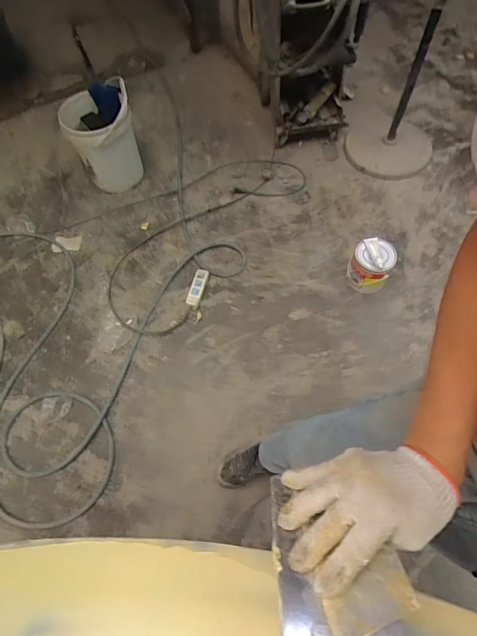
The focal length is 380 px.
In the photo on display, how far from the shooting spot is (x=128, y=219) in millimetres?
1668

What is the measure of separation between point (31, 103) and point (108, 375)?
1596 mm

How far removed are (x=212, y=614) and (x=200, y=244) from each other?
1409mm

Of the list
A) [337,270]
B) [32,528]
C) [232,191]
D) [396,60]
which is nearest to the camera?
[32,528]

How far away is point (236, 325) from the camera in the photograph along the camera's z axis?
1.45 meters

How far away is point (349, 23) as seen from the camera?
1.44 meters

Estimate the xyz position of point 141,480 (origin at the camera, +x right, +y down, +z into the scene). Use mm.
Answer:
(-318, 534, 1243)

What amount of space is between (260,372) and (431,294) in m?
0.76

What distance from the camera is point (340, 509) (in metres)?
0.35

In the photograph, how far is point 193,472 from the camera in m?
1.25

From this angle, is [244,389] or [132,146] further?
[132,146]

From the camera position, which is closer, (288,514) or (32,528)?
(288,514)

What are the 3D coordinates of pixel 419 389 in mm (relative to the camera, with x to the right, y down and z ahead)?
(265, 106, 555)

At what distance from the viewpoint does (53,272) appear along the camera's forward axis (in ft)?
5.11

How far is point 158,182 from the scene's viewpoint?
1.73m

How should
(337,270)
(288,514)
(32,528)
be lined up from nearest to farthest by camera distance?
(288,514) → (32,528) → (337,270)

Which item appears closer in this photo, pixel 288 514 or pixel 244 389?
pixel 288 514

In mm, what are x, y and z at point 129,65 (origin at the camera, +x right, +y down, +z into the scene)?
(-565, -1310, 1962)

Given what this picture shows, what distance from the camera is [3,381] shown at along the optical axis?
1371 millimetres

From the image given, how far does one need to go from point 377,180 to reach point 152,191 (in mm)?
1023

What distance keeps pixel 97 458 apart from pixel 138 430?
0.515 ft

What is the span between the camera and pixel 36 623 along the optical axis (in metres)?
0.32

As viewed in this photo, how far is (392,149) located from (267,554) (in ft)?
6.20
